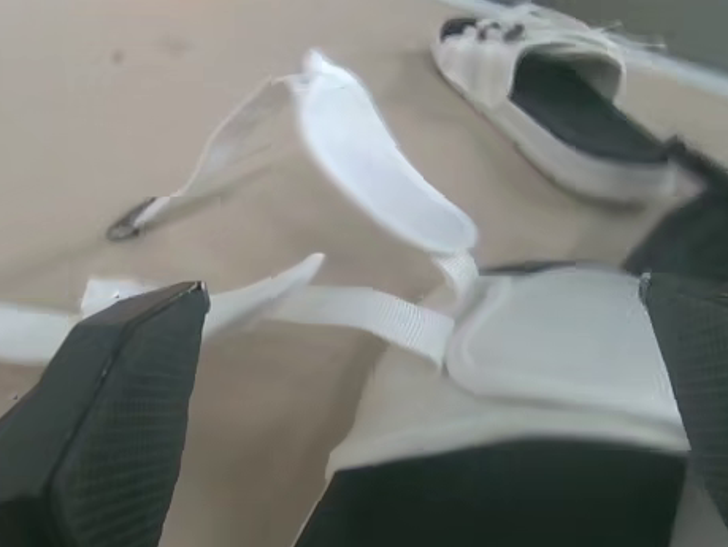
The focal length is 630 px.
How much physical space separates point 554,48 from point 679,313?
429mm

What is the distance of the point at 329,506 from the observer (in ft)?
0.472

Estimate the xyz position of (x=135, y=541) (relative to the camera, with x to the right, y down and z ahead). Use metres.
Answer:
(-0.026, 0.030, 0.070)

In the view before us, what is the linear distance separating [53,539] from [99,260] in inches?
8.45

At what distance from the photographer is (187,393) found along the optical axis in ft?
0.300

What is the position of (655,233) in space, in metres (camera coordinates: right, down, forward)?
(0.120, -0.016, 0.255)

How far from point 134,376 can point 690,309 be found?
0.248 feet

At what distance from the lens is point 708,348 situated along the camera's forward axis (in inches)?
3.29

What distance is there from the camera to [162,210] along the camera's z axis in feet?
0.950

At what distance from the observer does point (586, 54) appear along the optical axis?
46.8cm

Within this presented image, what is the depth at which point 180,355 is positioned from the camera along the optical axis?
0.087 meters

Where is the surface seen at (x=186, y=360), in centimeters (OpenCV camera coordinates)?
(-2.5, 1.2, 9.0)

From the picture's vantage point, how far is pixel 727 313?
80 mm

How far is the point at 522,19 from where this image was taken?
46.6 centimetres

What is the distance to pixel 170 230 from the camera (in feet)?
0.911
